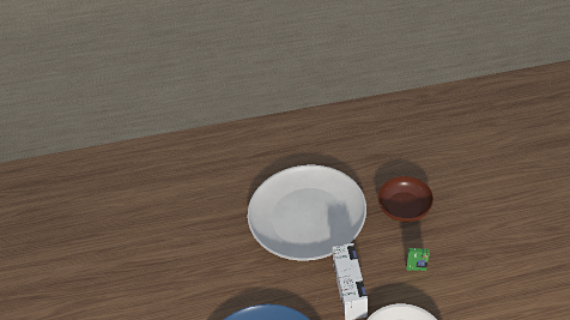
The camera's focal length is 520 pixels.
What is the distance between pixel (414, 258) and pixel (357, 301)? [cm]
13cm

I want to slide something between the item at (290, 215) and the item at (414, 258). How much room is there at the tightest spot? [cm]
9cm

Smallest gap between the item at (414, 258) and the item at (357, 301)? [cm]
8cm

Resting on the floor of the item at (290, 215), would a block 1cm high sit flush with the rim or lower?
yep

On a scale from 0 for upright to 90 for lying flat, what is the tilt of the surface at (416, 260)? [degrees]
0°

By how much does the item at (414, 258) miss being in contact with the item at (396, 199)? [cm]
7cm

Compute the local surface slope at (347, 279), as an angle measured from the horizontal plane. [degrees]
1°

